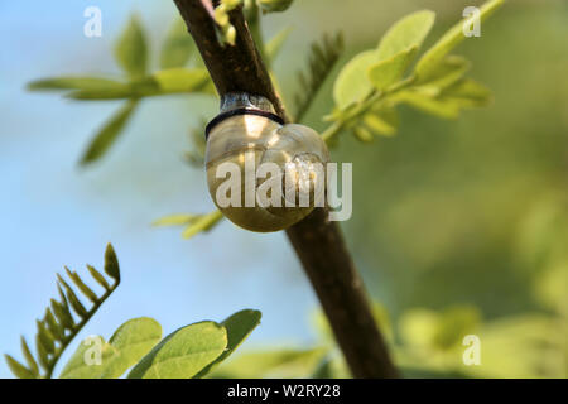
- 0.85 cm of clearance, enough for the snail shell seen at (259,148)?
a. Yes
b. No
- b
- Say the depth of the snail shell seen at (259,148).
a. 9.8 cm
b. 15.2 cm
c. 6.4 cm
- b
